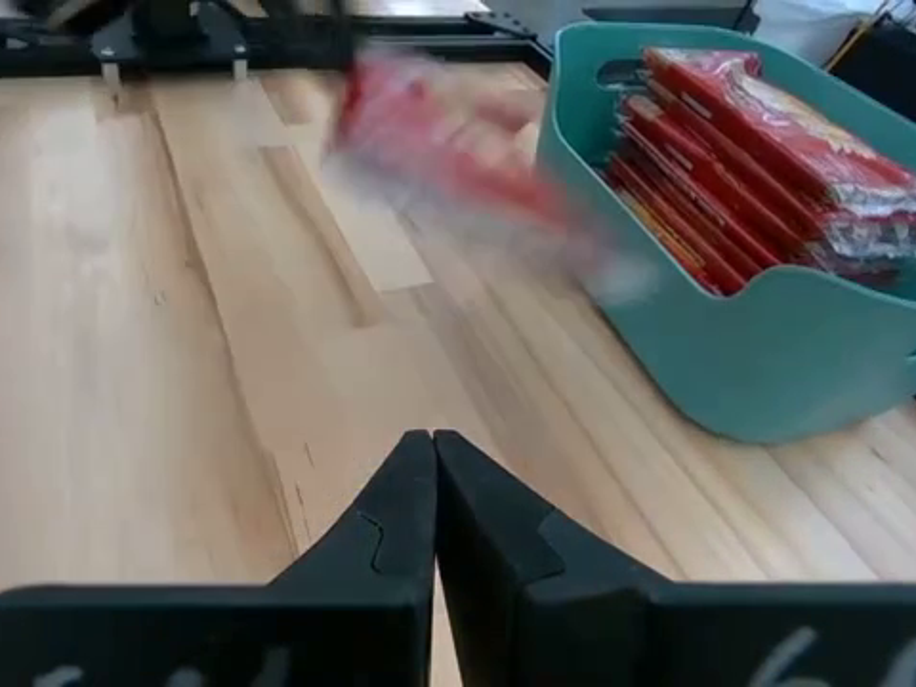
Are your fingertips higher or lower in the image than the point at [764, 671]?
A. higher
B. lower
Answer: A.
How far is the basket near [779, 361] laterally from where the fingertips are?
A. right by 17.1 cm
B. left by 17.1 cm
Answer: A.
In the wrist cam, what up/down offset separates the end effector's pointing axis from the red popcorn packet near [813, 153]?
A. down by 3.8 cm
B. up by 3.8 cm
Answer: B.
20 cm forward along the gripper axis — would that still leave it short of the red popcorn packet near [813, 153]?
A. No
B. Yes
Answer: B.
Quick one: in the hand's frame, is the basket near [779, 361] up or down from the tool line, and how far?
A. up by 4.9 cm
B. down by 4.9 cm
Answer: B.
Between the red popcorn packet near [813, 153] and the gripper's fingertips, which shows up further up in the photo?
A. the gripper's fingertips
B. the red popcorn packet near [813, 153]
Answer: B.
